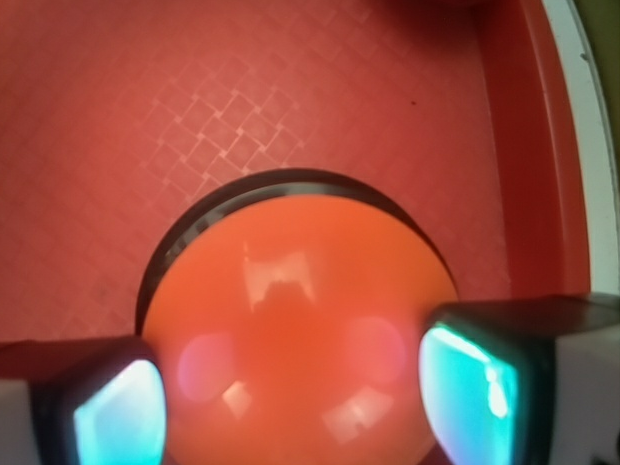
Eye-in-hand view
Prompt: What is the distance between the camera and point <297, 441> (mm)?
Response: Its depth is about 66 millimeters.

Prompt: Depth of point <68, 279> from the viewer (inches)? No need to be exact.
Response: It's about 4 inches away.

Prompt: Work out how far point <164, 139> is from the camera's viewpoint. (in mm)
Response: 95 millimeters, roughly.

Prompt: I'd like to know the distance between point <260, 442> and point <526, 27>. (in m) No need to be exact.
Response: Somewhere around 0.13 meters.

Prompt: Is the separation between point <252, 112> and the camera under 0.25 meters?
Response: Yes.

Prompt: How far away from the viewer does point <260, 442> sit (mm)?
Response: That's 65 millimeters.

